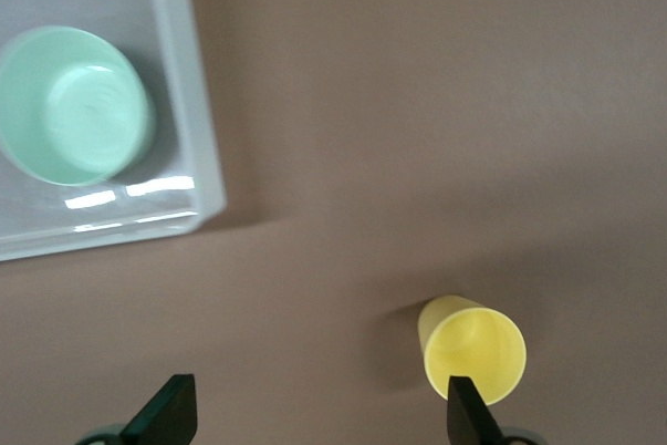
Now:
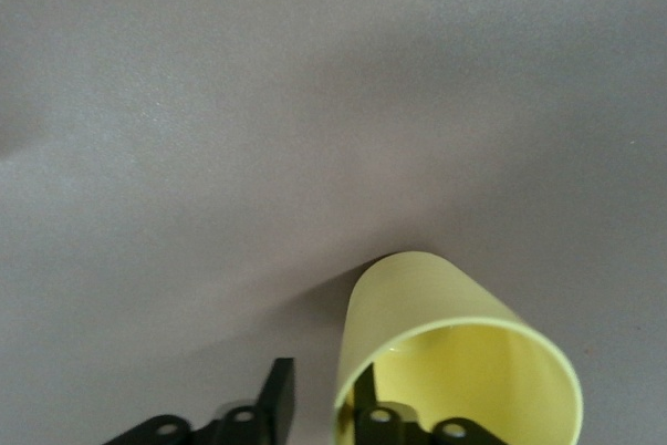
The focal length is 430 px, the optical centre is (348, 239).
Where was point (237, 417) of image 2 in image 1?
on the gripper
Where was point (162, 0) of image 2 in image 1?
[361, 168]
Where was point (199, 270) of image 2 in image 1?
[346, 289]
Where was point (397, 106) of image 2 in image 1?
[454, 226]
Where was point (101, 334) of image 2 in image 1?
[288, 314]
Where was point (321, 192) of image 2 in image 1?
[413, 259]
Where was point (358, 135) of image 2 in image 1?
[435, 236]
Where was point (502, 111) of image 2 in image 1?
[502, 235]
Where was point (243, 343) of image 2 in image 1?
[358, 331]
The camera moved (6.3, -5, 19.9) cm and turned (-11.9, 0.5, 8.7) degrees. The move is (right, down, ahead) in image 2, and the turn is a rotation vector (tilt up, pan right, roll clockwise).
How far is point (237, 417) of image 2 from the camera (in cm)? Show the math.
Same point in image 1: it moves with the camera, so can't triangulate
Estimated depth ≈ 11.7 cm
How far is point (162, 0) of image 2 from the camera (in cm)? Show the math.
Same point in image 1: (361, 168)
Lens distortion: small
Corrected for the turn = (361, 168) rotated by (11.9, -0.5, -8.7) degrees = (339, 71)
Shift in x = 339 - 162 = 177 px
Pixels from centre = 339 - 348 = -9 px
Depth = (focal length × move right - pixels from centre × move ahead) / shift = (430 × 6.3 - (-9) × 19.9) / 177 = (2709 - (-179.1)) / 177 = 2888.1 / 177 = 16.3 cm
